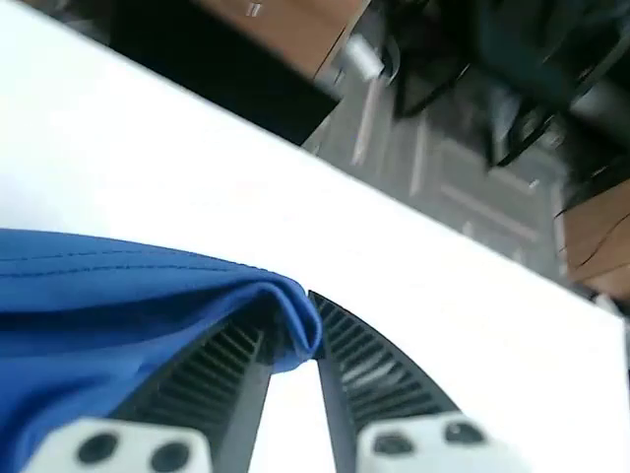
**Question:** How far is the spot at pixel [609, 94] located from the spot at pixel [190, 164] (mm)? No need to be exact. Tell me briefly.
**Answer:** roughly 2106 mm

**Question:** Tell me the distance between the camera and the spot at pixel [328, 28]. Report lengths in mm. No need to be exact. Tell me briefly.
**Answer:** Maybe 1134 mm.

**Question:** How far is the spot at pixel [609, 94] from where the picture was taken (mm)? No need to be exact. Tell me briefly.
**Answer:** Roughly 1895 mm.

**Question:** Give me the range from the camera to the spot at pixel [190, 164]. Report lengths in mm. No need to be exact. Answer in a sentence.
**Answer:** I'd estimate 354 mm.

**Question:** Quick one: the spot at pixel [106, 195] nearer the lens than the spot at pixel [220, 151]? (Y/N)
**Answer:** Y.

**Question:** Verify: the spot at pixel [415, 289] has smaller depth from the camera than the spot at pixel [515, 277]. (Y/N)
**Answer:** Y.

